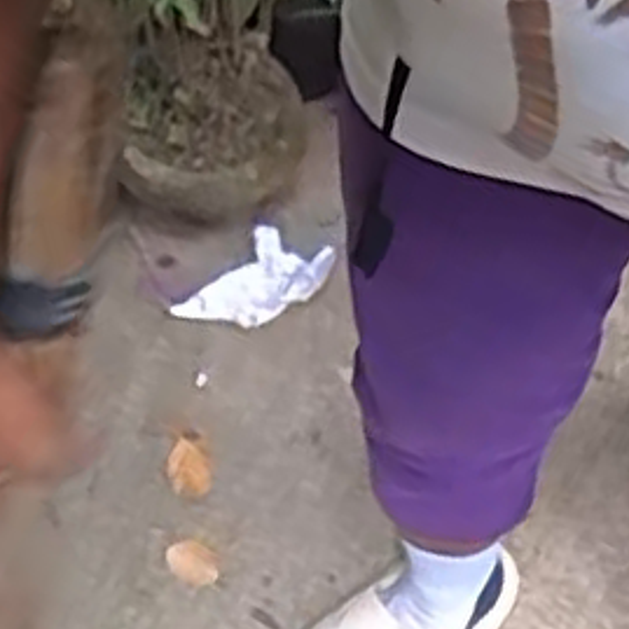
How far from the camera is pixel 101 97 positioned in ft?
1.612

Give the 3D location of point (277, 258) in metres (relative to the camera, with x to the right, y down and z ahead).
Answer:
(-0.034, -0.051, 1.235)

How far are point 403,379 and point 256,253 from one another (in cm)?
62.3

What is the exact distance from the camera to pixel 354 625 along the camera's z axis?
1.041 m

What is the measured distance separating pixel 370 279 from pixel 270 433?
1.920 feet

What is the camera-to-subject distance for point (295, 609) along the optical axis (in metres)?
1.096

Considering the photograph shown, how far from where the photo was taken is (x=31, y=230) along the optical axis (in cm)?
51.6

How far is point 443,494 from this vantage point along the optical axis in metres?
0.815

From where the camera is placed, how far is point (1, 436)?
1.706ft

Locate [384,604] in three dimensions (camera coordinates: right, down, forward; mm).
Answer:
(54, 225, 1042)

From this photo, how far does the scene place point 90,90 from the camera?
487mm

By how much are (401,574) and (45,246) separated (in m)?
0.632

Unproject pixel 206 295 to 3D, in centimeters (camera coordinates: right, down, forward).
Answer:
(-9.7, -1.6, 121.5)

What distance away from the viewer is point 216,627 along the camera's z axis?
3.566 ft

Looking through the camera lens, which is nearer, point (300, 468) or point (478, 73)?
point (478, 73)

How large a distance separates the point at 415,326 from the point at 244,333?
24.14 inches

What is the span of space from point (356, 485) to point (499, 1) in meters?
0.877

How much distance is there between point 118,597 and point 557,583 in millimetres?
361

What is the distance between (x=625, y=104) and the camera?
325mm
